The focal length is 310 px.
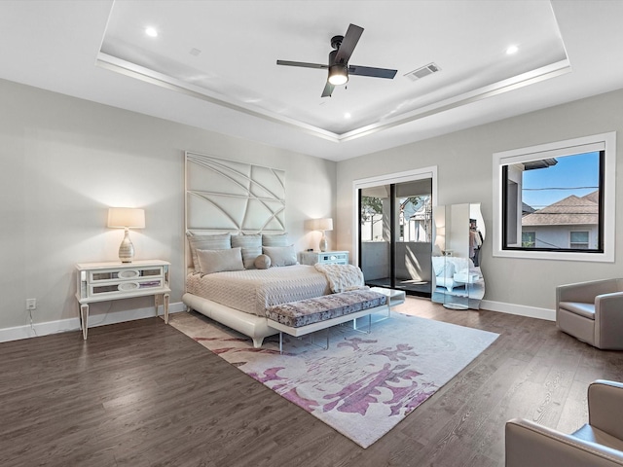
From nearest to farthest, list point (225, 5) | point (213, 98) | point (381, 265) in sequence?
1. point (225, 5)
2. point (213, 98)
3. point (381, 265)

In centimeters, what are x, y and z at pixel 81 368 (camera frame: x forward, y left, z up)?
(275, 204, -119)

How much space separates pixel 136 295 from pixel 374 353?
2.92 m

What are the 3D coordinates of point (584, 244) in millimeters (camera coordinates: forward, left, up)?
(4098, -3598, -147)

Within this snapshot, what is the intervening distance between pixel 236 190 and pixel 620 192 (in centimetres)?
529

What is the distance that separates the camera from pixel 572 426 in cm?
190

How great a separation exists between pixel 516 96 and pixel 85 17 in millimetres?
4638

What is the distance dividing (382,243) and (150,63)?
5.08 meters

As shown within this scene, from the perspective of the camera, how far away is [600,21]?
2557mm

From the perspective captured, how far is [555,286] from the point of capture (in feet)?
13.8

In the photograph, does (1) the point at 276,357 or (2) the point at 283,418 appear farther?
(1) the point at 276,357

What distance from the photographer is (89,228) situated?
13.1ft

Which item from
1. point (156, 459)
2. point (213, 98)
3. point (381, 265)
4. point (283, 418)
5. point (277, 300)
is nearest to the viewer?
point (156, 459)

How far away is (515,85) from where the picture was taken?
3705mm

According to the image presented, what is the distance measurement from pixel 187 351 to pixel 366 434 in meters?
2.04

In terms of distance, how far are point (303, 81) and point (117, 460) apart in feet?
13.1

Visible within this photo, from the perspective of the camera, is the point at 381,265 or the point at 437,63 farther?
the point at 381,265

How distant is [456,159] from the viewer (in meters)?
5.22

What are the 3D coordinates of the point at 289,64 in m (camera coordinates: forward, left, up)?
(2.92, 0.21, 1.58)

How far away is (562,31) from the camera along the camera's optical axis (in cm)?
271

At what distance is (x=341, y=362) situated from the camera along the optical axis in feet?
9.34

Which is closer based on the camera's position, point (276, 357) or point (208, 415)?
point (208, 415)

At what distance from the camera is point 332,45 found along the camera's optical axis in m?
3.15
